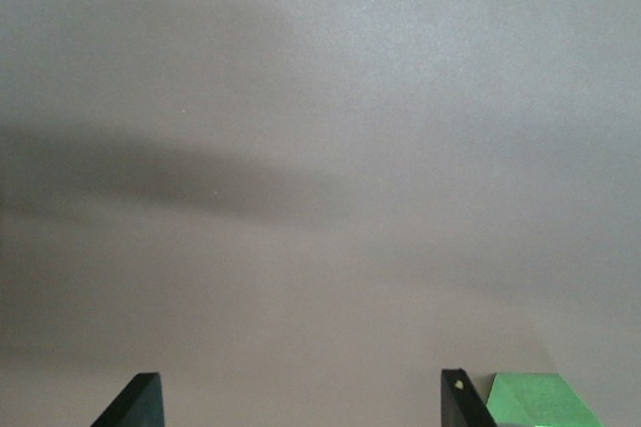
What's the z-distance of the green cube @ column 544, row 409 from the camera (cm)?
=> 36.1 cm.
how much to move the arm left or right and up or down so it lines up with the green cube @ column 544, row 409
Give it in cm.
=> Right 17.5 cm, then down 12.1 cm.
